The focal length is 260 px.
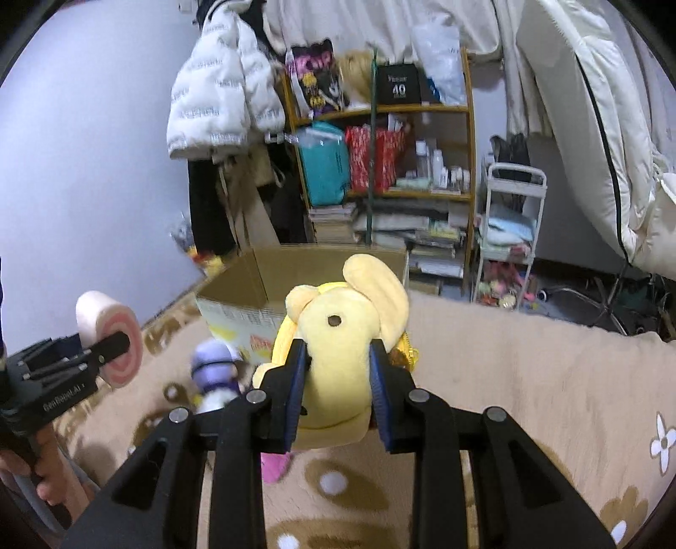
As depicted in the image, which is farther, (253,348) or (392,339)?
(253,348)

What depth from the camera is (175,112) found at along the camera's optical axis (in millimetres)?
611

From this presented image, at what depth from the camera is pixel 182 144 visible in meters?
0.631

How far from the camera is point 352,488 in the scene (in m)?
0.194

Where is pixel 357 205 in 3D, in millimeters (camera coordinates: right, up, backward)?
(84, 307, -1047)

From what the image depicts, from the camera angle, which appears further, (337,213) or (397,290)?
(337,213)

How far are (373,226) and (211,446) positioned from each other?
1041 mm

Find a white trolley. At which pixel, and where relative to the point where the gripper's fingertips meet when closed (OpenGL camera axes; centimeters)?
[507, 237], offset (54.2, 17.4, -56.6)

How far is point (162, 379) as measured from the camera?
0.322 meters

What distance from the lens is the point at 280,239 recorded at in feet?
4.032

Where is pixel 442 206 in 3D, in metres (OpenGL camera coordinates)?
(0.415, 0.292, -0.943)

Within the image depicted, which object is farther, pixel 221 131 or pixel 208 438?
pixel 221 131

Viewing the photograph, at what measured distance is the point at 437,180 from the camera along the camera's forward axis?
0.899 meters

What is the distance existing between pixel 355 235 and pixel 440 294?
0.451 meters

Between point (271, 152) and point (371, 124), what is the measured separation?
0.507 m

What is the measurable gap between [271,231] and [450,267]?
78.4 cm

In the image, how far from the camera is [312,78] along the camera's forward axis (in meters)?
0.754

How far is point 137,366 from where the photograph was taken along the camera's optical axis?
0.585 ft

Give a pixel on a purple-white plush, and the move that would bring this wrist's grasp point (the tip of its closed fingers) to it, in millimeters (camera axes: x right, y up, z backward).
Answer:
(213, 372), offset (-151, -76, -151)

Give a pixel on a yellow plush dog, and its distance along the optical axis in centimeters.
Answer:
(342, 338), 11.5 centimeters
